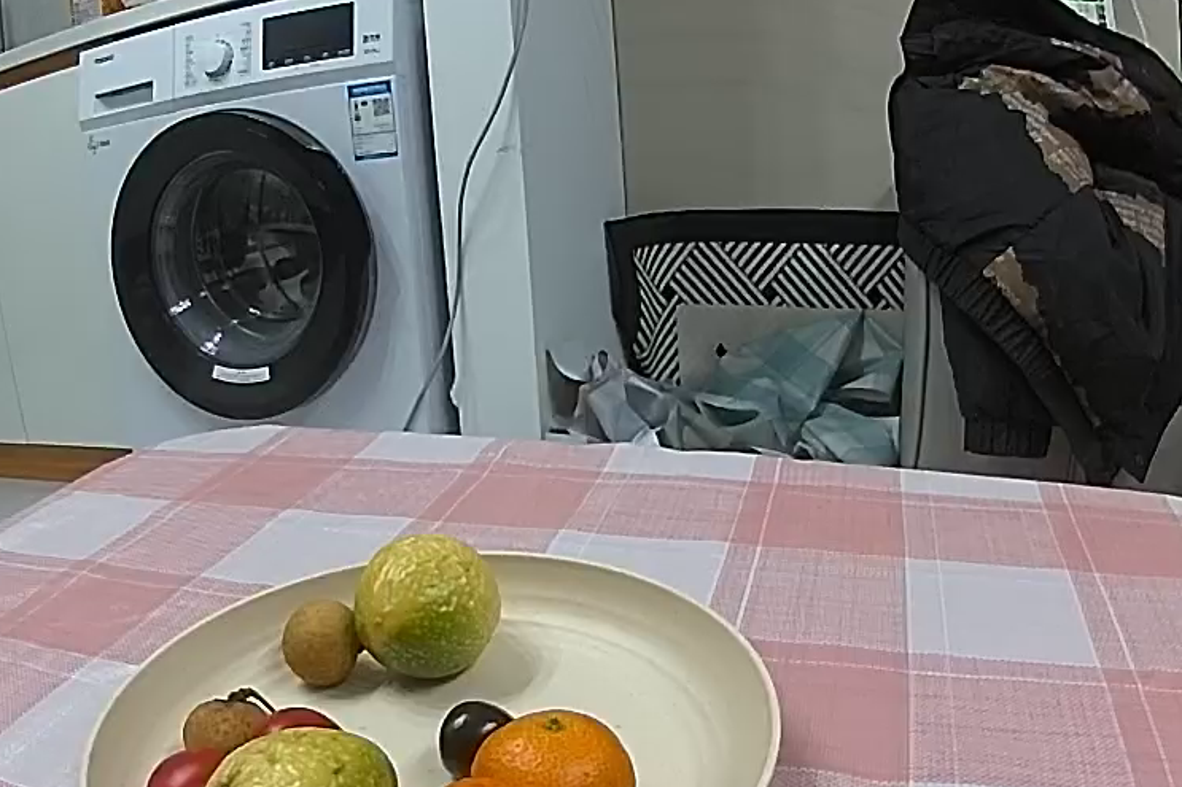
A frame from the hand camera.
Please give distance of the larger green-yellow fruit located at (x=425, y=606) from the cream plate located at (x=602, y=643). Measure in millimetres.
Around 57 mm
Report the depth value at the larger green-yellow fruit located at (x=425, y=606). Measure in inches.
Around 10.1 in
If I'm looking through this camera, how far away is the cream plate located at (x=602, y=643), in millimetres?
Around 282 mm
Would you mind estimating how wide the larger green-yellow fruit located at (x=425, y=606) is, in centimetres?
Around 3.9 cm
